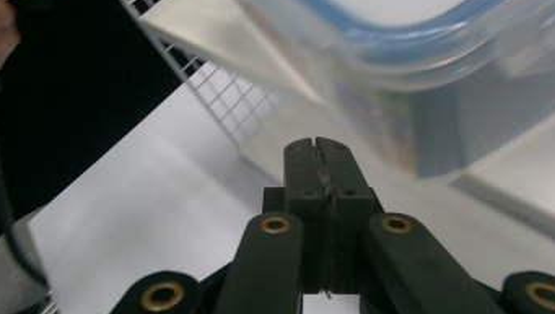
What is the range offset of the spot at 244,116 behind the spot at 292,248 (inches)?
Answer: 16.4
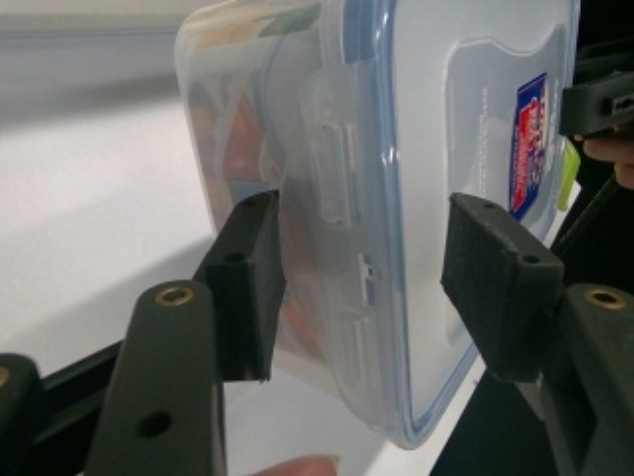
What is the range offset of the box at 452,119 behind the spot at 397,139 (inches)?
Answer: 1.4
